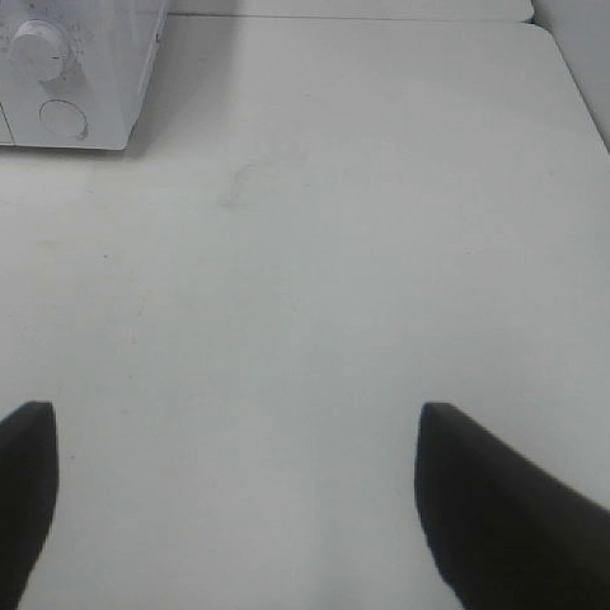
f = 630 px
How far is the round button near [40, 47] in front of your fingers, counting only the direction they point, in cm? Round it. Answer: 36 cm
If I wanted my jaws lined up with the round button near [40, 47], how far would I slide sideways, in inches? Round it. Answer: 5 in to the left
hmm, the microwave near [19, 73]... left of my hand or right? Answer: left
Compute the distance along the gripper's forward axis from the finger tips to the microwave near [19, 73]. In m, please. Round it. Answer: 0.37 m
